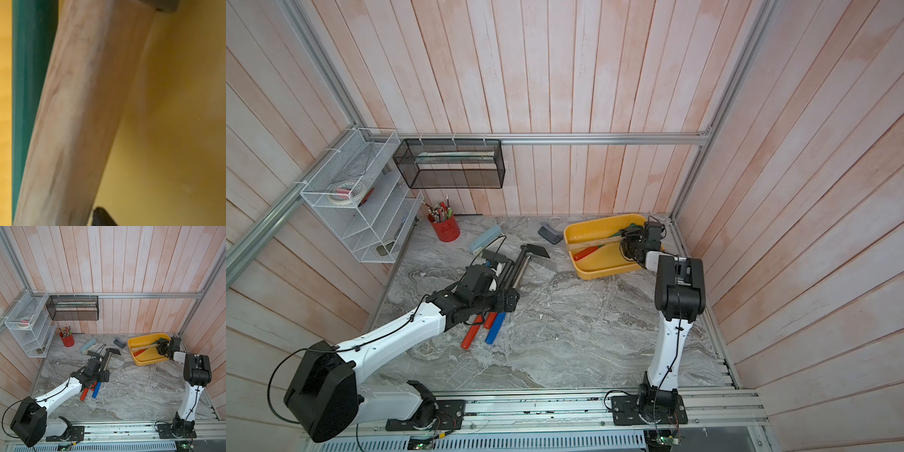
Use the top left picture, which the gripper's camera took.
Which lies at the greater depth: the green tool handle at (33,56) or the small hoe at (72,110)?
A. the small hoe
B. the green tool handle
B
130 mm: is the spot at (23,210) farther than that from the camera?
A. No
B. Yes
A
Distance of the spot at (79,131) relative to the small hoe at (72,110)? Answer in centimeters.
0.6 cm
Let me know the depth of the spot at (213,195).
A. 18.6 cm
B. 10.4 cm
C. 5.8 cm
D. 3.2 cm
B
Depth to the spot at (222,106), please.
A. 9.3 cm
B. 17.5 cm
A
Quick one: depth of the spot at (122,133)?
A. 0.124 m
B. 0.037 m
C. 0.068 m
A
